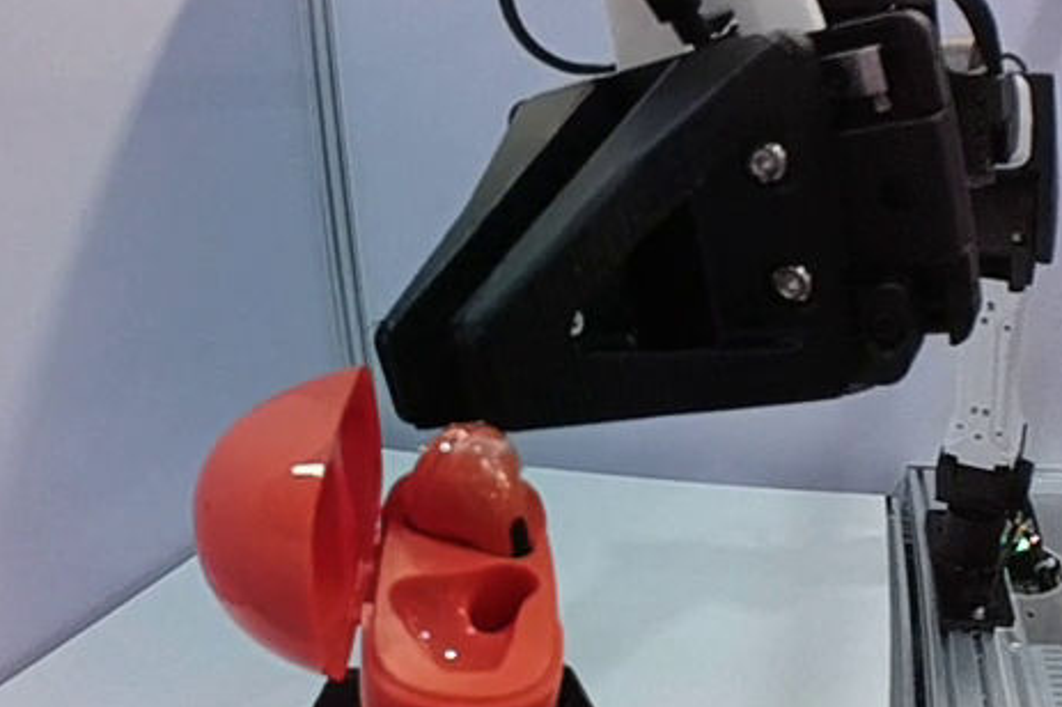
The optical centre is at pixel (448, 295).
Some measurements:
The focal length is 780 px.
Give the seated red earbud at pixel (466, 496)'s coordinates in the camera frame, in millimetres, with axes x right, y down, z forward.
(2, 23, 87)
